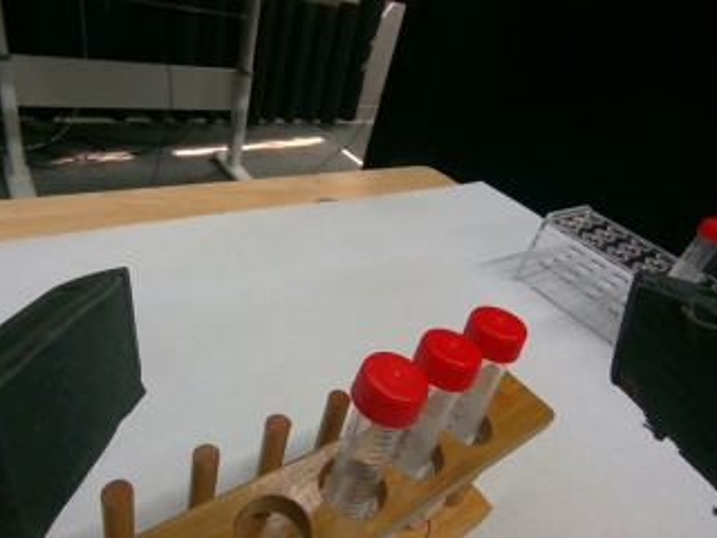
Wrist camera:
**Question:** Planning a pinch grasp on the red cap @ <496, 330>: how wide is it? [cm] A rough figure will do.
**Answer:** 2

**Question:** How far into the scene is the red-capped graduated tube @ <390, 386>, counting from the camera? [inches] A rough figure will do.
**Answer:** 5

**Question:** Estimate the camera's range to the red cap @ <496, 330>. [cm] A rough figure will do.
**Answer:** 17

